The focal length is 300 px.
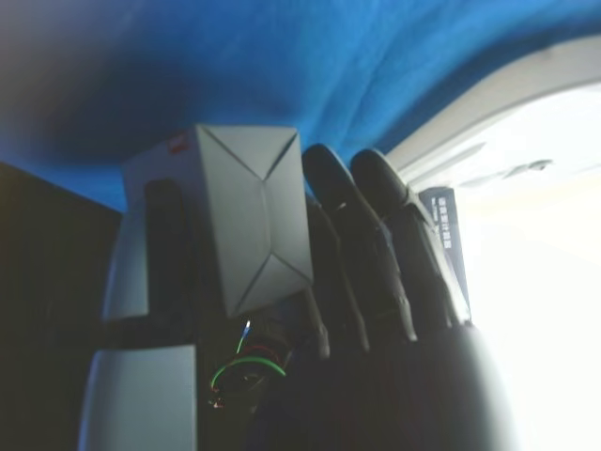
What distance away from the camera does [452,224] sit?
0.27m

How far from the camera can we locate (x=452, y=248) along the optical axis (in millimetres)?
268

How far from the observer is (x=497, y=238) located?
43.1 centimetres

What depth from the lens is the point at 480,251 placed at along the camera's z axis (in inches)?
17.73

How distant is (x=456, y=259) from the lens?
0.27 metres
